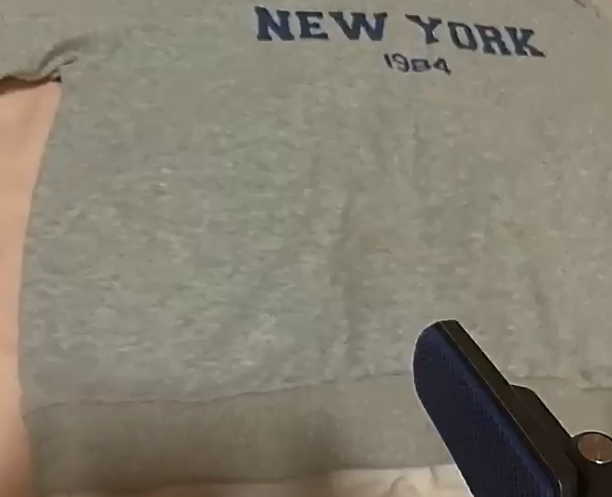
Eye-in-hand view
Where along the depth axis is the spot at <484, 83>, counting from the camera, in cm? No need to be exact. 37 centimetres.
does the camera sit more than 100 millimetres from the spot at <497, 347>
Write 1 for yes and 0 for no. 1
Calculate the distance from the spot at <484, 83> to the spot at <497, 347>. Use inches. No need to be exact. Somewhere around 8 inches.
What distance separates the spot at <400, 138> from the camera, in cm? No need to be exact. Estimated at 33 centimetres.
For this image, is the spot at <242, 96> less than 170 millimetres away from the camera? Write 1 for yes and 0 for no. 0
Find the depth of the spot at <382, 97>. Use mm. That's 351 millimetres.
